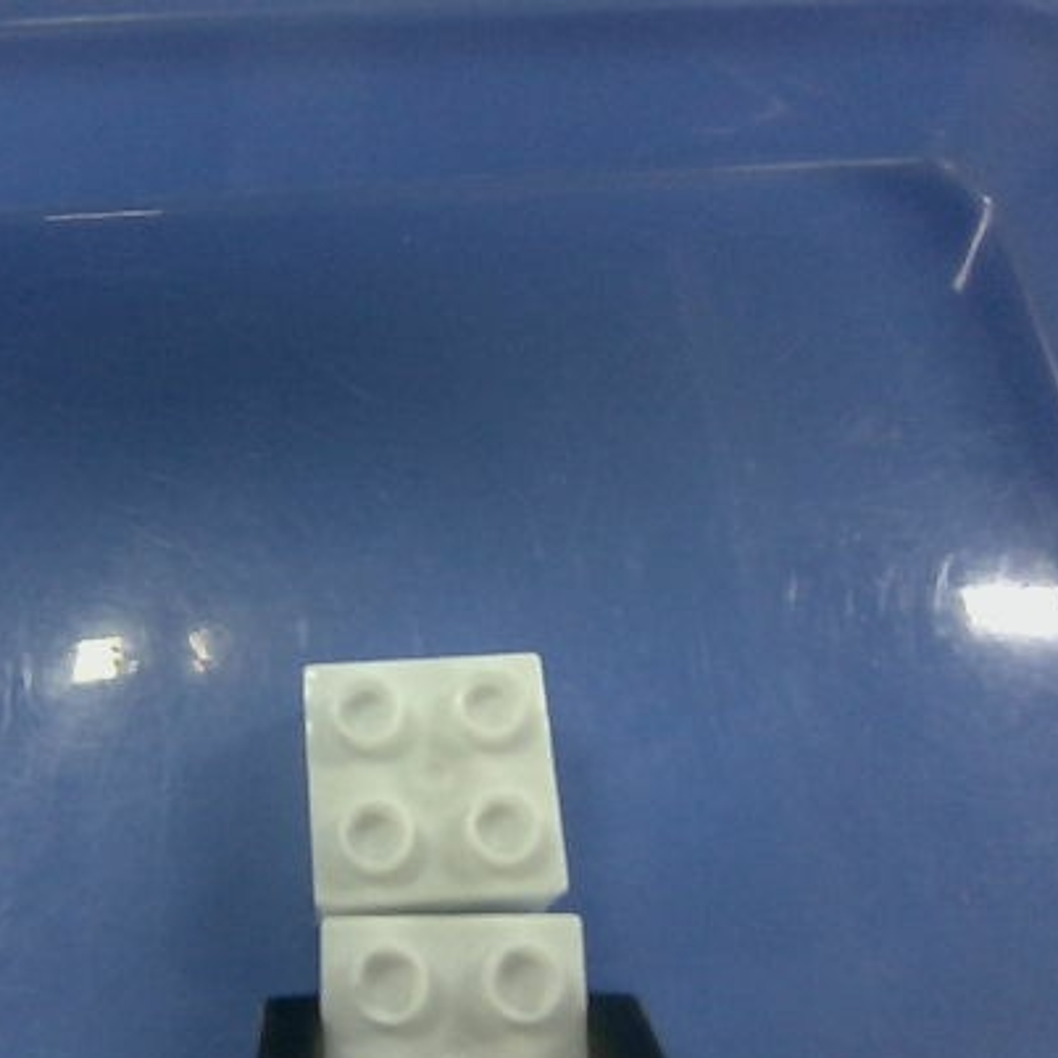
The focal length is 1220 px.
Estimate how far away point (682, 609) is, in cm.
18.8
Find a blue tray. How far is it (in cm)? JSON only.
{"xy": [19, 380], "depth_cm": 19.8}
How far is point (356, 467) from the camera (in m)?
0.195
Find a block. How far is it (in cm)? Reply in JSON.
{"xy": [435, 801], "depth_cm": 15.4}
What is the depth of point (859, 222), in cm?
21.6
